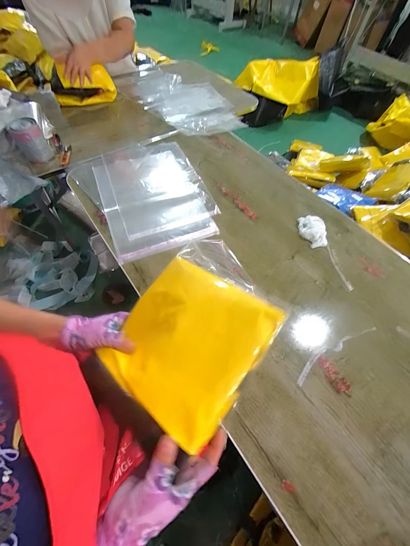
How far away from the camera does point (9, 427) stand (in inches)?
7.39

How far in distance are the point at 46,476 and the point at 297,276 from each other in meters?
0.512

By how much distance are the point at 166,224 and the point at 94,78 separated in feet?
2.495

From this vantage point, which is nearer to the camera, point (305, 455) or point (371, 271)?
point (305, 455)

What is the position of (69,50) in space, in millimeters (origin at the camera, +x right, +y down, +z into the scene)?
(-553, -910, 874)

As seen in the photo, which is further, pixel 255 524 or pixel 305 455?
pixel 255 524

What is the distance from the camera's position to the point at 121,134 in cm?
88.6

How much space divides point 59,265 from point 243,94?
1.244m

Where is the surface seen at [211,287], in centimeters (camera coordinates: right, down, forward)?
(1.0, 2.2, 31.7)

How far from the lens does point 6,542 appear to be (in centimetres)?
15.1

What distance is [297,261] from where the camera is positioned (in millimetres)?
531

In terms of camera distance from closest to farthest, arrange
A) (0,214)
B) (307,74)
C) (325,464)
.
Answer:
(325,464)
(0,214)
(307,74)

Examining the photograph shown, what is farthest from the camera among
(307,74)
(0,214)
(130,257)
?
(307,74)

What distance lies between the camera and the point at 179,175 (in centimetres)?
68.5

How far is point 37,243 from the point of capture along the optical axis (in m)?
1.049

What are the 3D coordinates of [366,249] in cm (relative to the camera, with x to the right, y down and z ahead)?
(43.2, -6.3, 56.7)

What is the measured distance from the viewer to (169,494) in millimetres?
238

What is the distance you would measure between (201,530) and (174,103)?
4.830 feet

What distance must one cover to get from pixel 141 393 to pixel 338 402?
344 mm

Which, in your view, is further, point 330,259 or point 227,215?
point 227,215

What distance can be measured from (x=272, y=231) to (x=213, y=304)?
363 mm

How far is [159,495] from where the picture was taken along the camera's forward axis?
0.229 meters

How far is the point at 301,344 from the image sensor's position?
432mm
